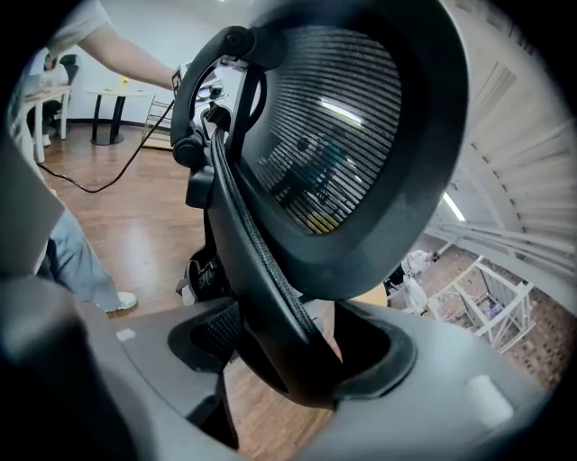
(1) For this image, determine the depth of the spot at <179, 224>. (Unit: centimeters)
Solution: 109.5 centimeters
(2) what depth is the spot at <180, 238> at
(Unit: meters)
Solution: 1.026 meters
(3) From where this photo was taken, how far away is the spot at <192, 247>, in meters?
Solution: 1.053 meters
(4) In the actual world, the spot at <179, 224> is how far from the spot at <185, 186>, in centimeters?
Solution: 64.5 centimeters
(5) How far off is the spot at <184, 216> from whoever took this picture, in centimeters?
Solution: 118.1 centimeters
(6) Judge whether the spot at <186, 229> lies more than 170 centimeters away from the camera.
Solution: No
